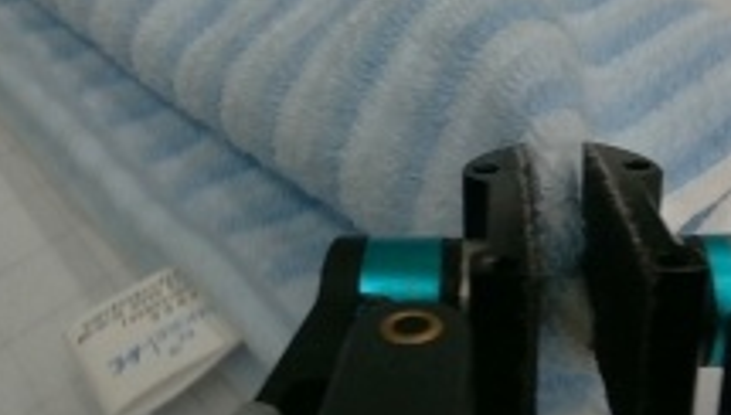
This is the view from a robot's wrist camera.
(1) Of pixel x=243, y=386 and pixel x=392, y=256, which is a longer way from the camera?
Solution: pixel x=243, y=386
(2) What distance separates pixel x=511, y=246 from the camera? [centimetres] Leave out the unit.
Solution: 7.6
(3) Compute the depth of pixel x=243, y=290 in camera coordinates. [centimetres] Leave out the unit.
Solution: 14.7
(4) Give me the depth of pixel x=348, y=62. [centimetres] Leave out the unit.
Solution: 15.4
